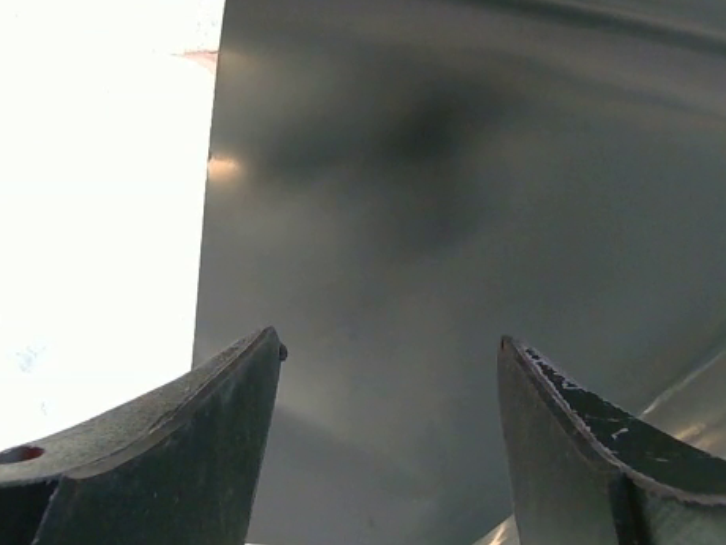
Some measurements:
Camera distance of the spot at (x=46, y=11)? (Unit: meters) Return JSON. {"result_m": 0.212}
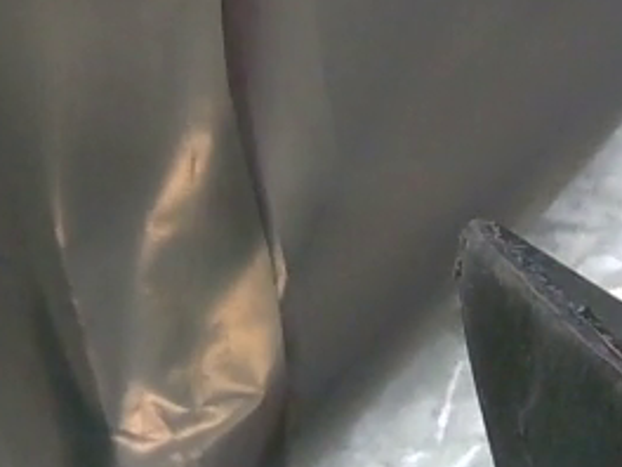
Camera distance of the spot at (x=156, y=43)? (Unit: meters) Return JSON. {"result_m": 0.322}
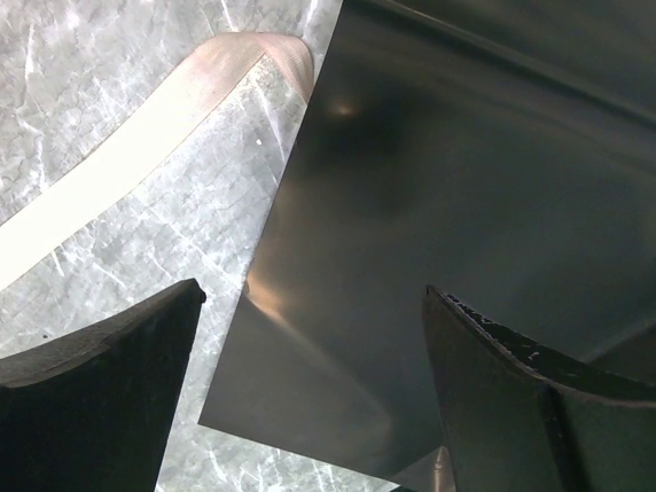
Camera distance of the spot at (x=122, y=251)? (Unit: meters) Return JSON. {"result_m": 0.246}
